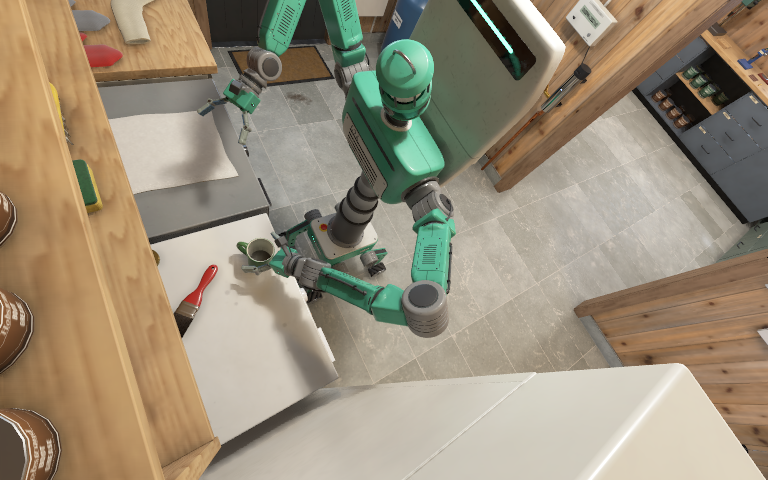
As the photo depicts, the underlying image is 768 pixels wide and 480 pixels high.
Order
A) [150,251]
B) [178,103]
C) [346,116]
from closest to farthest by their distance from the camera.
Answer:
[150,251] → [346,116] → [178,103]

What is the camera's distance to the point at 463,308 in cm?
222.7

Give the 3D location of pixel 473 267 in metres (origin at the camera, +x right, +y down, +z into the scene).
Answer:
(0.655, 0.201, 2.396)

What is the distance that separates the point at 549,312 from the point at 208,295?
7.681 feet

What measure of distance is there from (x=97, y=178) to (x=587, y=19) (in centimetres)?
236.2

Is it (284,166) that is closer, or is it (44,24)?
(44,24)

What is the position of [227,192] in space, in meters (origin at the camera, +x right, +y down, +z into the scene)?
(-0.534, -0.162, 1.116)

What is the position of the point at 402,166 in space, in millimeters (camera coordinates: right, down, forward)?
(53, -209, 931)

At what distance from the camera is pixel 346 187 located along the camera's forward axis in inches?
90.98

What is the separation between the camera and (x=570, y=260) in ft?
9.06

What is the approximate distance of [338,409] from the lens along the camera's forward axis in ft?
2.38

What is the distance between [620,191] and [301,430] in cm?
391.1

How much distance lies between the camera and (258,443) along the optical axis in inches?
33.27

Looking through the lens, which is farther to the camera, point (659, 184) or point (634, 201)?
point (659, 184)

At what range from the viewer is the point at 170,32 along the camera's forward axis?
1270mm

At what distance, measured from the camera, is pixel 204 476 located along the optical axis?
2.542 ft

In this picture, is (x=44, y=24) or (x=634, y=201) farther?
(x=634, y=201)

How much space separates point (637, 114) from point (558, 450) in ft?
18.01

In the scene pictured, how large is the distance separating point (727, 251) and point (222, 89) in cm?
502.7

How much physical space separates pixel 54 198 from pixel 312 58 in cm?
283.2

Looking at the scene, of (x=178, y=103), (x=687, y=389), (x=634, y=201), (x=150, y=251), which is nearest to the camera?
(x=687, y=389)

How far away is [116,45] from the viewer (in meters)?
1.17

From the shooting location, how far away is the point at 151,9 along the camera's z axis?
128.4 cm
